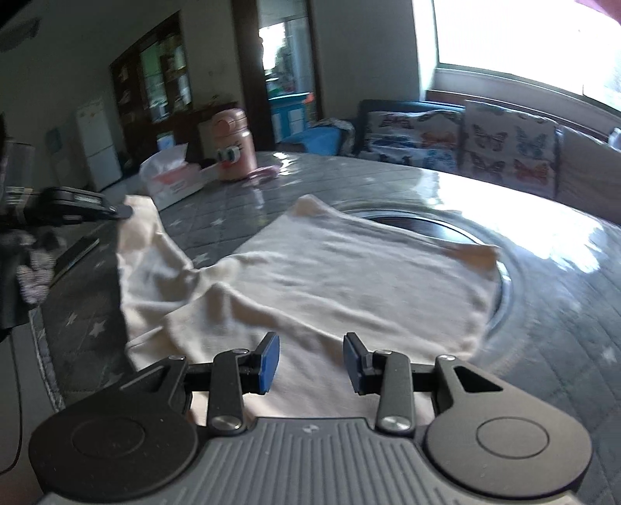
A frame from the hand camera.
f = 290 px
What distance is the point at (290,120) from the camera at?
Answer: 3.26 metres
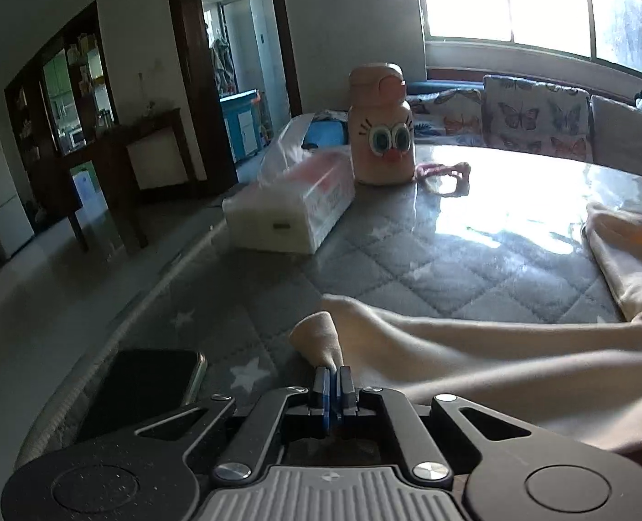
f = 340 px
What distance is the point at (62,156) from the camera at?
Answer: 2.70 metres
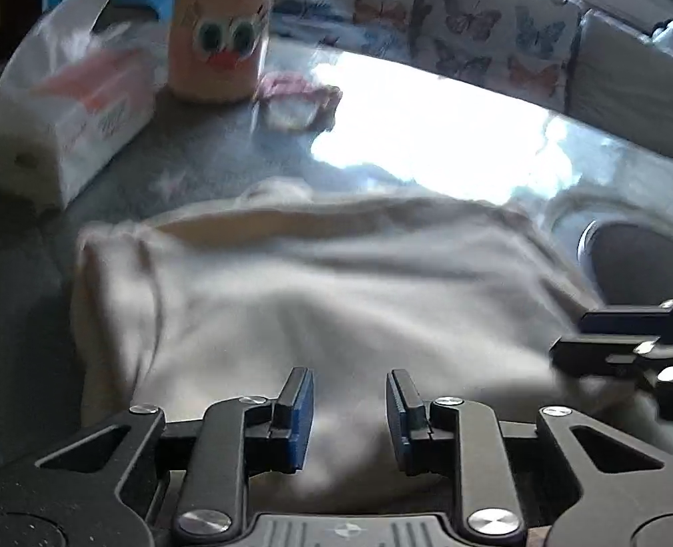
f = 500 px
What distance is the point at (629,465) from the camera at?
Answer: 0.07 metres
